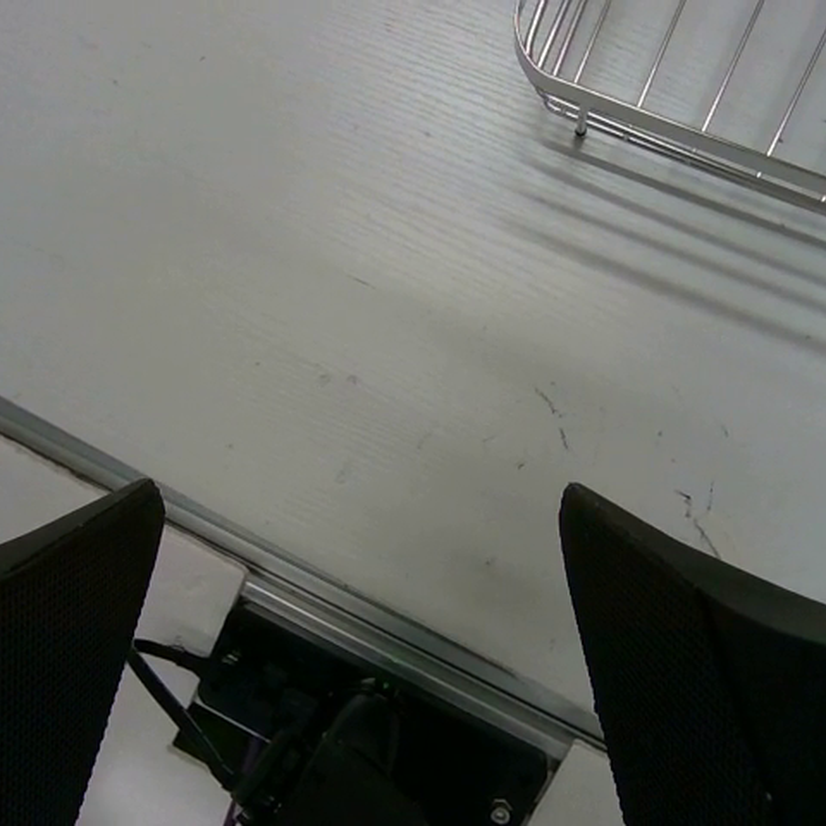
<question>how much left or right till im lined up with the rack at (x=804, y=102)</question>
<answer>From here, 19.7 cm to the right.</answer>
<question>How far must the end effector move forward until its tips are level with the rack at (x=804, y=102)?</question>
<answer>Something like 23.0 cm.</answer>
